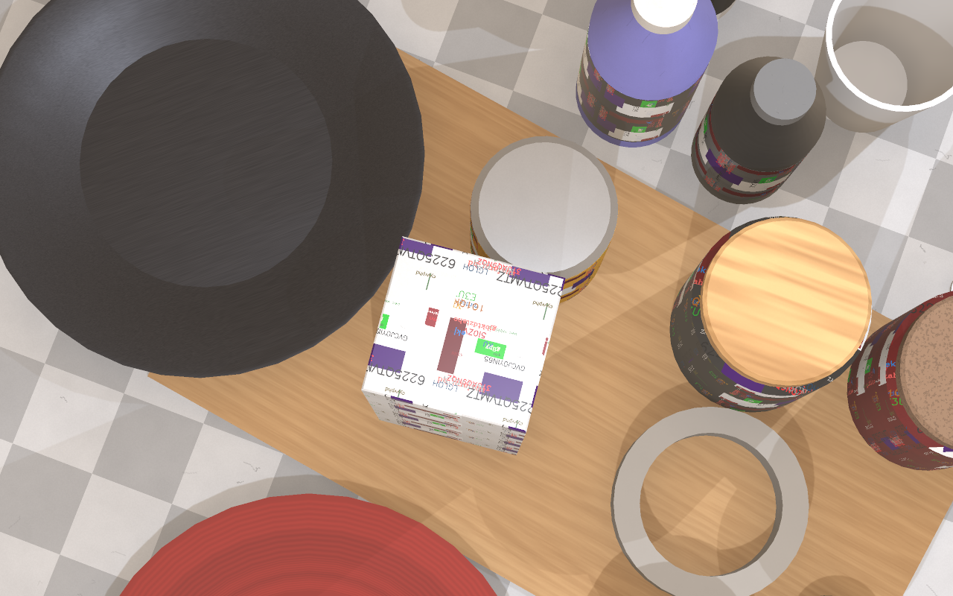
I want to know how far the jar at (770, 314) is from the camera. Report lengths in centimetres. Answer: It's 100.5 centimetres away.
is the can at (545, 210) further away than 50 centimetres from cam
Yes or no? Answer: Yes.
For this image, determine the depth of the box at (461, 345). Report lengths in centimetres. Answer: The camera is 94.1 centimetres from the box at (461, 345).
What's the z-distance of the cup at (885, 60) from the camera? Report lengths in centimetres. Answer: 115.9 centimetres from the camera.
